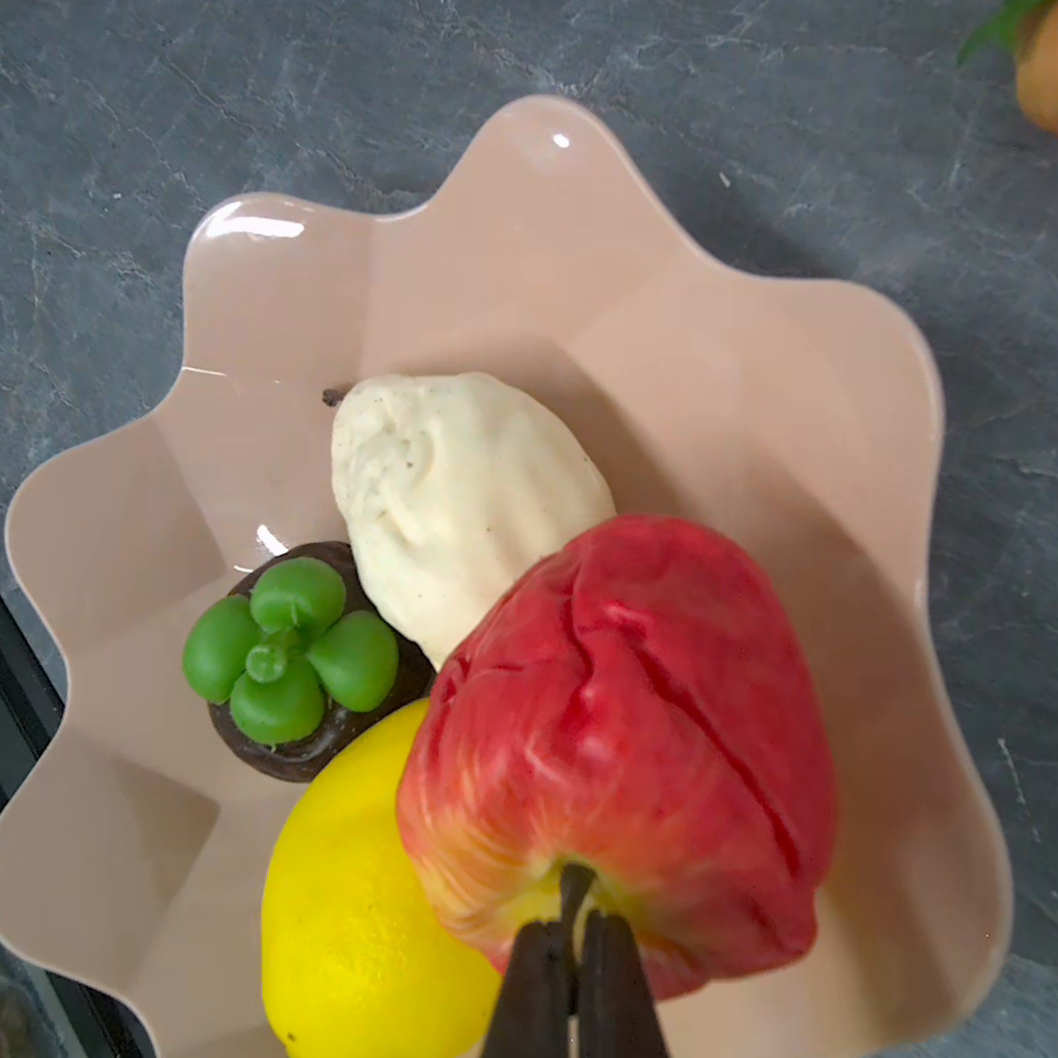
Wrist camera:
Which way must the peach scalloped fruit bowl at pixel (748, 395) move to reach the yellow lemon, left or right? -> left
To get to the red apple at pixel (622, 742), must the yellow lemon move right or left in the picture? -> right
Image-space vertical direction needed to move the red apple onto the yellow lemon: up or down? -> down
